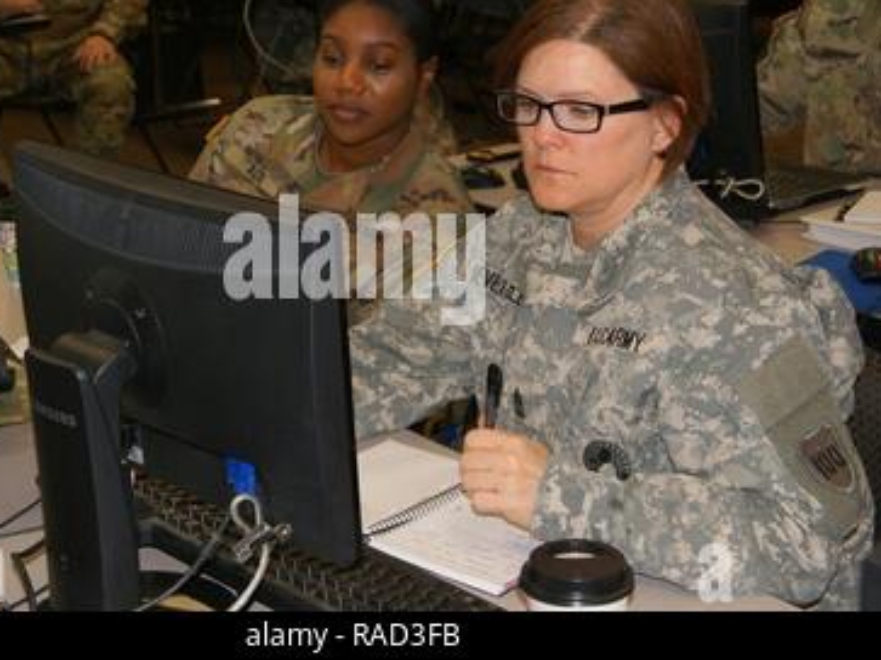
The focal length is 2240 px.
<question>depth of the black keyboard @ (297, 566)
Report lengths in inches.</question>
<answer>Depth: 82.1 inches.</answer>
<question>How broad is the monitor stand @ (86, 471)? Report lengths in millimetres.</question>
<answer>Maybe 75 millimetres.</answer>
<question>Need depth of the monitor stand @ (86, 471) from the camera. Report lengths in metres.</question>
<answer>Close to 1.915 metres.</answer>
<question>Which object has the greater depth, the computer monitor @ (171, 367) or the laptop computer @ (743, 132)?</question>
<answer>The farther one is the laptop computer.</answer>
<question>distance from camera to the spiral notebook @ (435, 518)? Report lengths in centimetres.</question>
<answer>Depth: 226.3 centimetres.</answer>
